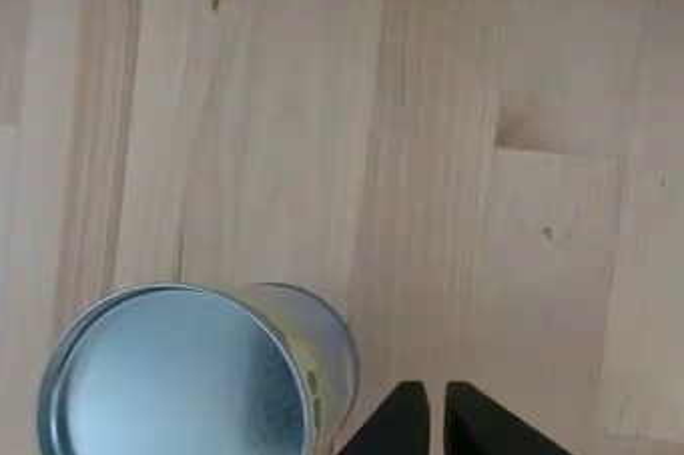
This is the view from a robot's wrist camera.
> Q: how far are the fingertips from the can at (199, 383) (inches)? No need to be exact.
3
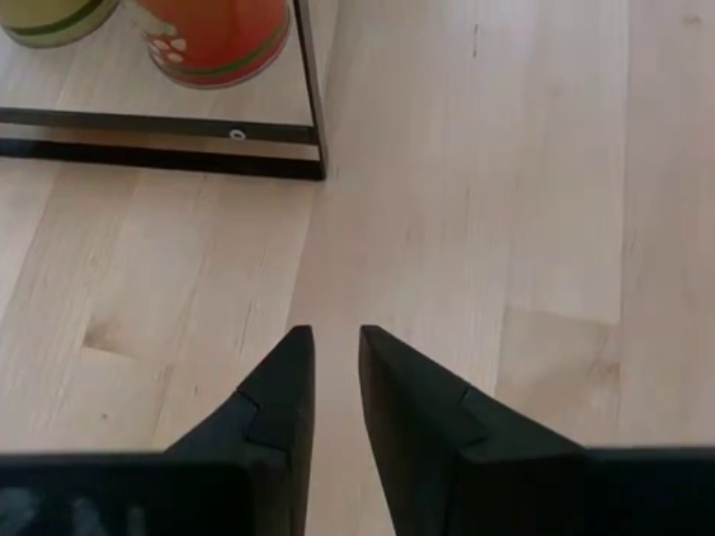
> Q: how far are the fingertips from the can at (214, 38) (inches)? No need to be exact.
6
